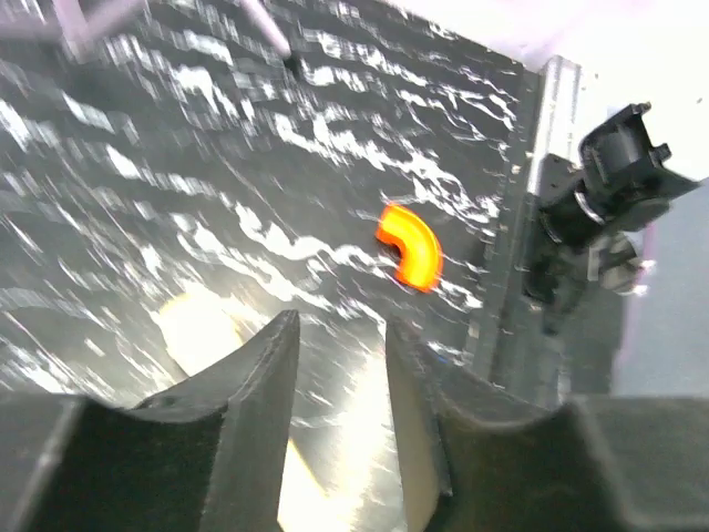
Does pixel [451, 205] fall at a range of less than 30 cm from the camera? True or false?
False
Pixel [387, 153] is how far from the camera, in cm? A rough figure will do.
Approximately 47 cm
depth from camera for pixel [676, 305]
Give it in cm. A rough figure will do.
Approximately 48 cm
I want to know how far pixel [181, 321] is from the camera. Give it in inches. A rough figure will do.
Approximately 12 in
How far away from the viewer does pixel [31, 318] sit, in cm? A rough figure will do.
Approximately 32 cm
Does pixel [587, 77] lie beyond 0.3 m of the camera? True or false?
True
